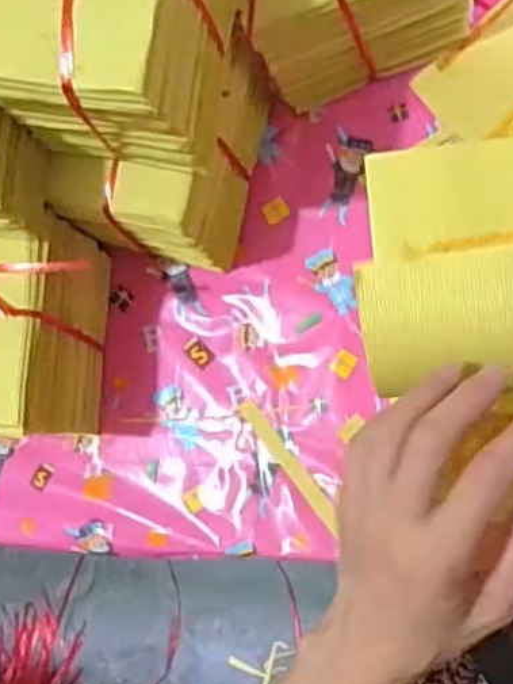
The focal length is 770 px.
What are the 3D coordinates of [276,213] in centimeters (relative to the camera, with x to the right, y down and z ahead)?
(2.1, -10.9, 67.5)

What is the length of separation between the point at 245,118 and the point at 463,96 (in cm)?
18.6

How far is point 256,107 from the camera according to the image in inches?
26.03

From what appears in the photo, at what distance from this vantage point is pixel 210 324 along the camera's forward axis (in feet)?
2.225

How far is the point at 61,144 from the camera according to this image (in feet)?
1.862

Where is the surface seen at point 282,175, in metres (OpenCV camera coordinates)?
(0.026, -0.142, 0.681)

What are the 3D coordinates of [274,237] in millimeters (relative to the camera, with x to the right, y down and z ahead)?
(18, -88, 677)

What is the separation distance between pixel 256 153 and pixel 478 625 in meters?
0.474

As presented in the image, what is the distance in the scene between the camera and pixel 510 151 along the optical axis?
40.7 cm

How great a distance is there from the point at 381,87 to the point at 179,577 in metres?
1.033

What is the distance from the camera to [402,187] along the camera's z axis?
42.2cm

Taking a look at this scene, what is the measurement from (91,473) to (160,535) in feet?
0.270

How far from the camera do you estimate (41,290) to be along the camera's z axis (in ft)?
1.937

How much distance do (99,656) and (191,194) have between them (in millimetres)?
1136

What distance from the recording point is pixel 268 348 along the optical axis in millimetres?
665

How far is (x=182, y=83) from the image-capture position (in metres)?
0.489

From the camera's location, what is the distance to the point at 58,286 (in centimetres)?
61.1

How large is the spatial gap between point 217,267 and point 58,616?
1062 millimetres
